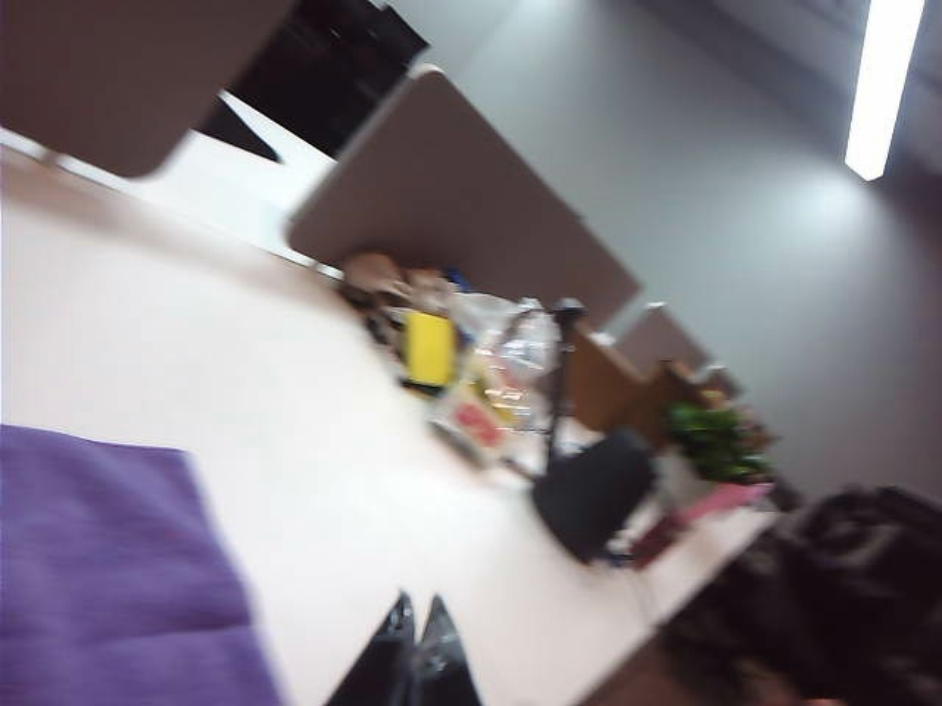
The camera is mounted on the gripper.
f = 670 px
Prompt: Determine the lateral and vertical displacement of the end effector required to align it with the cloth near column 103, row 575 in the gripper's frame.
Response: Move the gripper 20.3 cm left and 20.9 cm down.

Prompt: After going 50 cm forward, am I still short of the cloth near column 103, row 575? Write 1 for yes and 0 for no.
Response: 0

